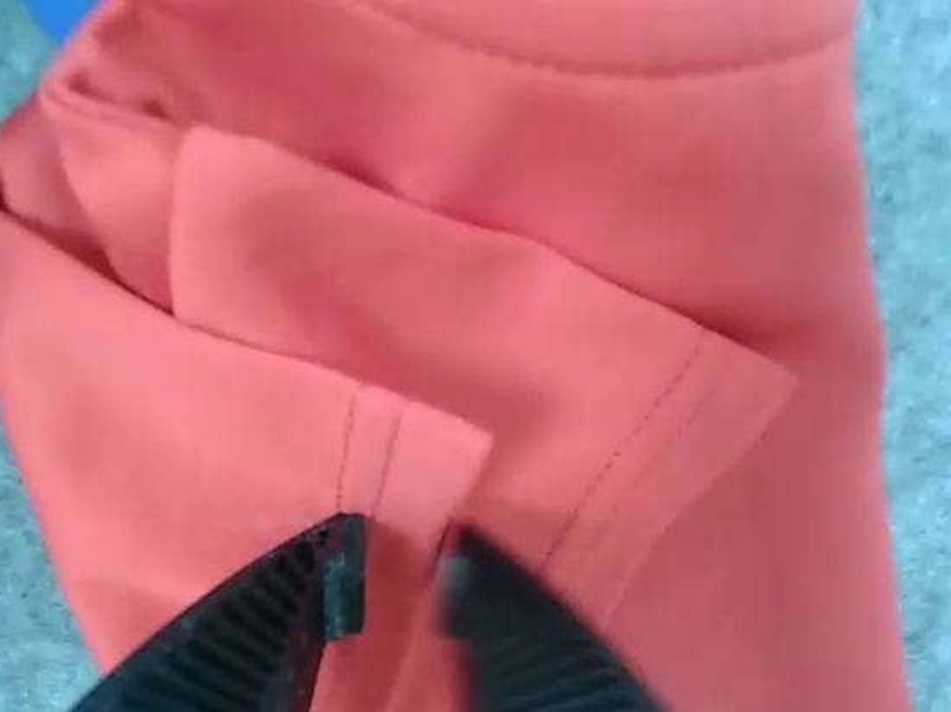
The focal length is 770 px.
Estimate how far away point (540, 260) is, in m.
0.128
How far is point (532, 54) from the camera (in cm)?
11.5
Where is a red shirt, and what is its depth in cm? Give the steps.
Pixel: (418, 312)
Endpoints: (2, 412), (877, 412)
Apparent span = 877 - 2 = 875 px
True span: about 15.1 cm
Depth = focal length * true span / apparent span = 770 * 15.1 / 875 = 13.3 cm
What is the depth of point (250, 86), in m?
0.117
